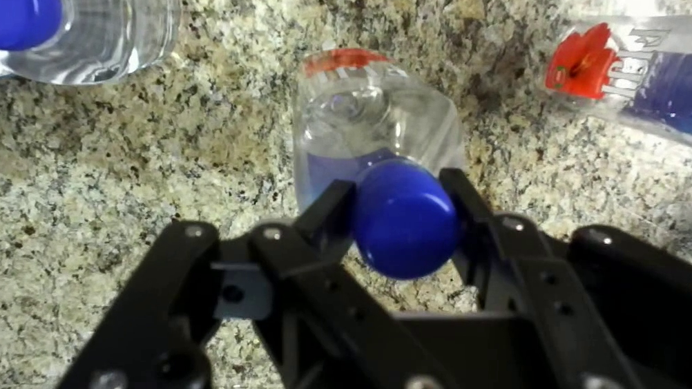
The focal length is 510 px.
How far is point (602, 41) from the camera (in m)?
0.304
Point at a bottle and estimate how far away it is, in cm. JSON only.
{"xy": [378, 132], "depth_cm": 19.0}
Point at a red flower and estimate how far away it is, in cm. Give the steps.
Pixel: (584, 57)
Opposite edges: (571, 94), (595, 25)
Span in the image = √((595 - 571)² + (94 - 25)²) = 73 px
Actual span ≈ 4.6 cm
Distance from the camera = focal length · actual span / span in the image = 510 · 4.6 / 73 = 32.1 cm
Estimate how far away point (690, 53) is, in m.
0.251
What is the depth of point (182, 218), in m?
0.386
